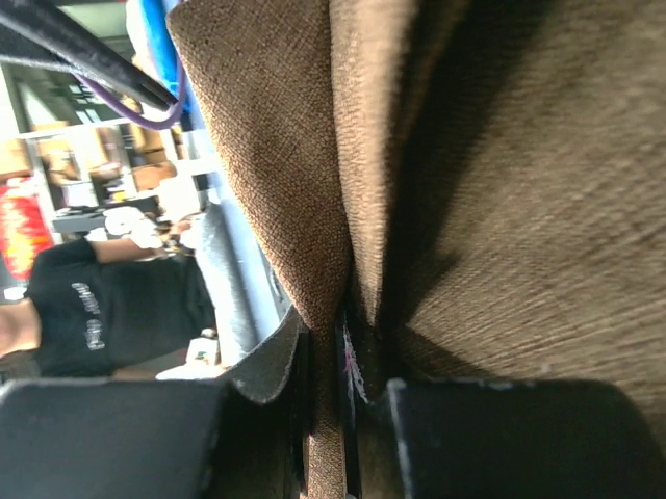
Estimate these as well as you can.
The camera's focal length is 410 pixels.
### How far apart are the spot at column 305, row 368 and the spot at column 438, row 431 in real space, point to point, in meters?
About 0.065 m

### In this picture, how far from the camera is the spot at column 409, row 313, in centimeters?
About 9.7 cm

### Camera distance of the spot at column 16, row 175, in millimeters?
About 2901 mm

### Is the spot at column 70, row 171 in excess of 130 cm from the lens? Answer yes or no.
Yes

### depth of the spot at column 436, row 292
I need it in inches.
About 3.5 in

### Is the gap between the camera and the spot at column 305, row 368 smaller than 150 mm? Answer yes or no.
Yes

